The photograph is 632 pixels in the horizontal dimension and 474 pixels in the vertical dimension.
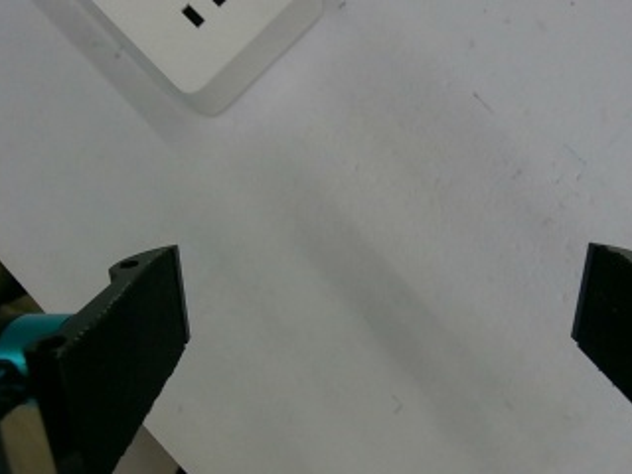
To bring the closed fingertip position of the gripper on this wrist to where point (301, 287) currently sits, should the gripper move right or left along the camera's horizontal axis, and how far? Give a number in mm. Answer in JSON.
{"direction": "left", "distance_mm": 21}

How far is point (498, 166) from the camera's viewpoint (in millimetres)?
209

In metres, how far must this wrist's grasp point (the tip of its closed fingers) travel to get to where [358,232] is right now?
0.103

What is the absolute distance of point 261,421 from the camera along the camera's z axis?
212 mm

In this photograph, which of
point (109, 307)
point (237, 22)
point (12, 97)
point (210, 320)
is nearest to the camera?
point (109, 307)

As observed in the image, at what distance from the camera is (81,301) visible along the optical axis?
22.6cm

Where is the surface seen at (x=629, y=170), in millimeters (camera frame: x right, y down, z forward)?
(153, -32, 203)

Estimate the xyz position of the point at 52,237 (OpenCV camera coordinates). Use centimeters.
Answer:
(-13.8, 0.1, 23.0)

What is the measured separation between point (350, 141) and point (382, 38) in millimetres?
57

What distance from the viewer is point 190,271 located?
0.221 metres

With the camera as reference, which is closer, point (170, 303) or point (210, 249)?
point (170, 303)

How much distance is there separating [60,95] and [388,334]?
215mm

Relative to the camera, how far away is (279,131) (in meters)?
0.222

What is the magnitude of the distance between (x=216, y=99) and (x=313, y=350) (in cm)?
13.2

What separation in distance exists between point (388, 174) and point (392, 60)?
6.0cm

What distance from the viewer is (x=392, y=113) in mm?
216

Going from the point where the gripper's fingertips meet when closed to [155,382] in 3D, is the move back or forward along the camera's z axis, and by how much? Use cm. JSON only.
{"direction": "back", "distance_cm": 2.6}

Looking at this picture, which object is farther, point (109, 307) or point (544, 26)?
point (544, 26)

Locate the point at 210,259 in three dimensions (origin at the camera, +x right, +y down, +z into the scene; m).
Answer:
(-0.053, 0.012, 0.221)

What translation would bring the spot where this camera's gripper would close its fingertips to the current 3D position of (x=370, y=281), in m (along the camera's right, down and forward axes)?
(0.014, 0.016, 0.100)

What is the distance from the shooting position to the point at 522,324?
0.664ft

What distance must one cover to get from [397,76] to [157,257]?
171 mm

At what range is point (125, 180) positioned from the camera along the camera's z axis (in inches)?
8.99

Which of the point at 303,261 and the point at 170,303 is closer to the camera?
the point at 170,303

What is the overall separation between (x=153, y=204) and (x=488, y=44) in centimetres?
19.1

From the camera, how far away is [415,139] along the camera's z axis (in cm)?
21.4

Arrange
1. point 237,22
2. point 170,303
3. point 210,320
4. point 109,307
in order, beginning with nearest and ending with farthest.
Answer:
point 109,307, point 170,303, point 237,22, point 210,320
